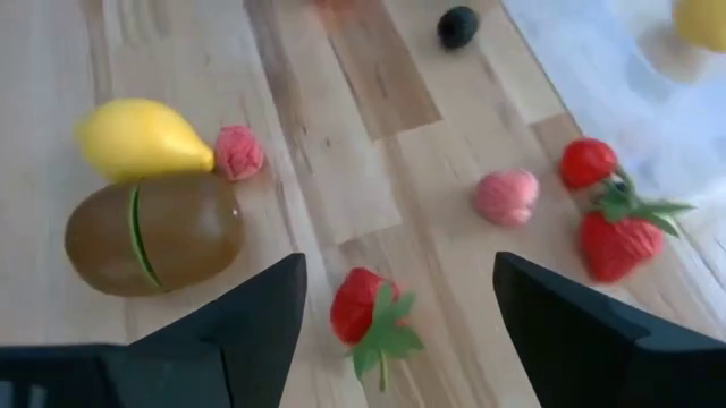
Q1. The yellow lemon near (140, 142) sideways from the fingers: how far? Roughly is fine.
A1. 0.11 m to the left.

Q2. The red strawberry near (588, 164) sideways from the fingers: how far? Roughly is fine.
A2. 0.10 m to the right.

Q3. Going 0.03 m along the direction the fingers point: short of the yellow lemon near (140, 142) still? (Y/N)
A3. Y.

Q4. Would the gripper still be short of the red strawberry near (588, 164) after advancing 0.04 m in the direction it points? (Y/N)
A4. Y.

